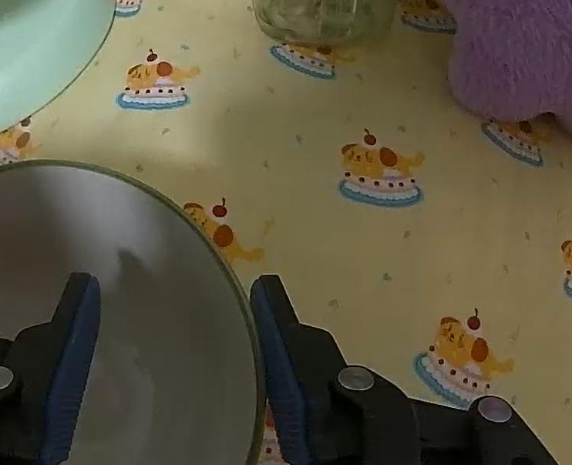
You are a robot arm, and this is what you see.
Question: depth of the point at (462, 106)
Answer in a sentence.
Answer: As far as I can tell, the point at (462, 106) is 22.3 centimeters from the camera.

Question: Assess if the point at (494, 18) is at a larger distance from the camera than the point at (470, 109).
Answer: nope

Question: Please report the distance between the lens and the point at (352, 192). Answer in a sentence.
Answer: In camera coordinates, the point at (352, 192) has a depth of 20.2 centimeters.

Question: What depth does the camera see the point at (302, 222) at? Answer in a sentence.
Answer: Relative to the camera, the point at (302, 222) sits at a depth of 19.5 centimeters.

Question: What distance separates the point at (381, 209) from the camera? Answer in a sentence.
Answer: The range from the camera to the point at (381, 209) is 19.9 centimeters.

